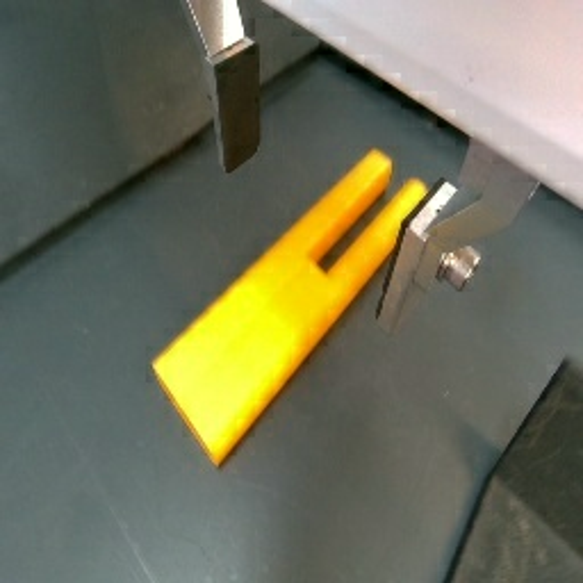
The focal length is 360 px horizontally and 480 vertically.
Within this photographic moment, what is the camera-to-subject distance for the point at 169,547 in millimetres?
124

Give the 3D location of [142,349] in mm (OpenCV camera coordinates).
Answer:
(-64, 19, 161)

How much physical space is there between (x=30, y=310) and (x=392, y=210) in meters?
0.183

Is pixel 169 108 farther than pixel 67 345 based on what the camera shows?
Yes

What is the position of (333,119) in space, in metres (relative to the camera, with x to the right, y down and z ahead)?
(0.034, -0.091, 0.247)

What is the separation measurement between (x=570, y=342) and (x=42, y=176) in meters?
0.266

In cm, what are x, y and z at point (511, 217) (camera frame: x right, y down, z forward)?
(5.6, -1.4, 8.8)

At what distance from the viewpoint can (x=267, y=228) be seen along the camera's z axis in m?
0.197

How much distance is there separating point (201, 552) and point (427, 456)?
9.0 centimetres

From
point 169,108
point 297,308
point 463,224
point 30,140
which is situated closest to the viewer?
point 463,224

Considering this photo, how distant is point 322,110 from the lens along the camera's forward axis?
0.826 feet

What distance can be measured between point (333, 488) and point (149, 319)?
0.100 m

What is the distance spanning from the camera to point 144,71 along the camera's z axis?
20.6 cm

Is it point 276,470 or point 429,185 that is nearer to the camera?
point 276,470

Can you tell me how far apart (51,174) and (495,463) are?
9.04 inches

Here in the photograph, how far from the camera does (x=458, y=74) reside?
0.208 ft

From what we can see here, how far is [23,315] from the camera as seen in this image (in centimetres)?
16.8

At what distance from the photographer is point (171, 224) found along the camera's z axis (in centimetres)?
19.7

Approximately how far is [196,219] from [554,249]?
0.198 m

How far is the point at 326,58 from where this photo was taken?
0.941ft

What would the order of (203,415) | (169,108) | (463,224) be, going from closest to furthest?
(463,224), (203,415), (169,108)

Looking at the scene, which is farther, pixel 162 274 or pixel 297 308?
pixel 162 274

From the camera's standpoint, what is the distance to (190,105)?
22.2 centimetres
